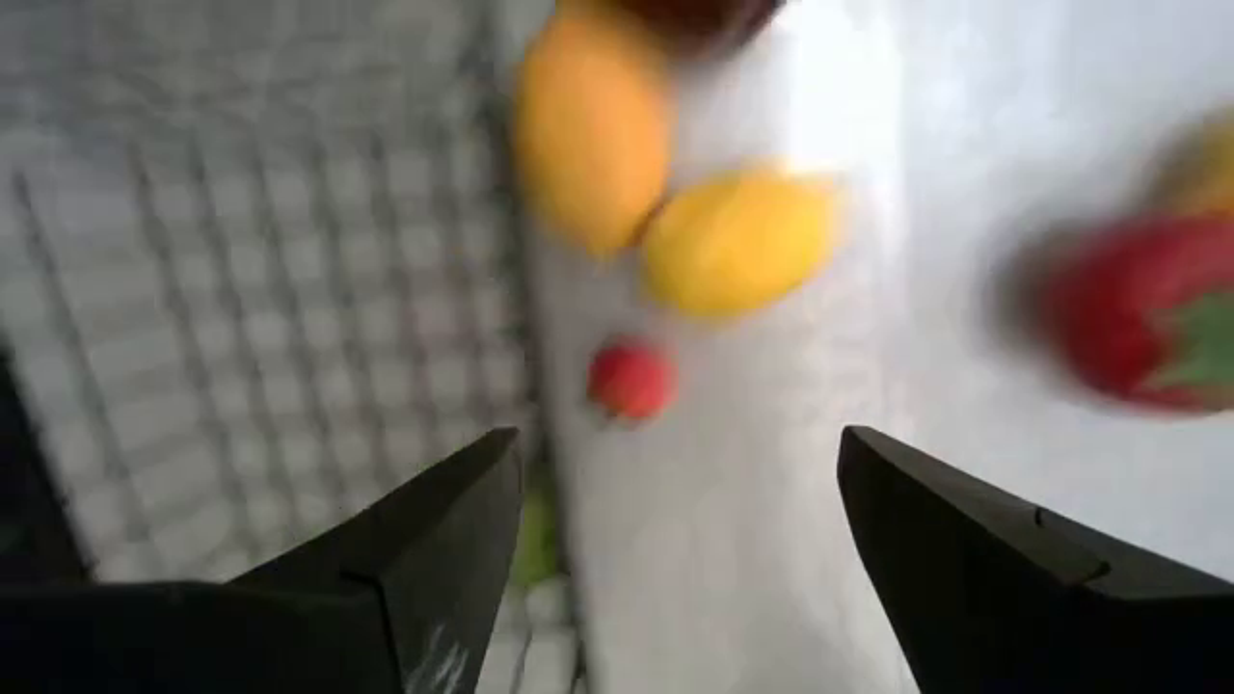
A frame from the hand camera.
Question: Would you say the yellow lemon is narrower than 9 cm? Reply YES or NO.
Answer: YES

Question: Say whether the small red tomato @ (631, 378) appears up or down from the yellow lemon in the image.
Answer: down

